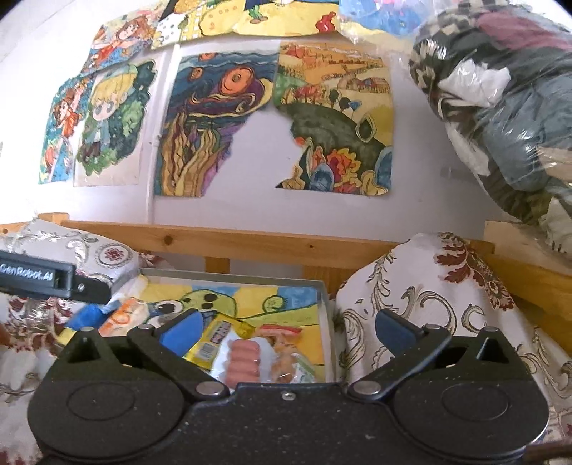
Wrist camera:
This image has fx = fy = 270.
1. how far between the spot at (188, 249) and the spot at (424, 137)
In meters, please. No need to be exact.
0.56 m
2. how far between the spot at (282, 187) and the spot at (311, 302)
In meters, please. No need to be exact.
0.25 m
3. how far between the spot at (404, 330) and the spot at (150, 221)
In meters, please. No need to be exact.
0.61 m
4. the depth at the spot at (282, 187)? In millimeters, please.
548 mm
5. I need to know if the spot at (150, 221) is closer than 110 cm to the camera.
Yes
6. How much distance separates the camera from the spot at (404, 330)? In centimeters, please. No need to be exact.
9 cm
